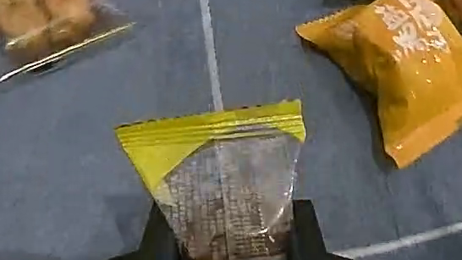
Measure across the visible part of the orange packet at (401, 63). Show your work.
Physical size ≈ 6.4 cm
Edge pixels: (358, 6), (453, 132)
Size in the image = √((453 - 358)² + (132 - 6)²) = 158 px
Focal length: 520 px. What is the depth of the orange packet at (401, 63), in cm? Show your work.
Distance from the camera = focal length · physical size / size in the image = 520 · 6.4 / 158 = 21.1 cm
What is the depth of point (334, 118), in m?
0.206
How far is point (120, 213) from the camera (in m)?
0.171
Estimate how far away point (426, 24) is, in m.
0.200
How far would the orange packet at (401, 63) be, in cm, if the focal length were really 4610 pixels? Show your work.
Distance from the camera = focal length · physical size / size in the image = 4610 · 6.4 / 158 = 186.7 cm
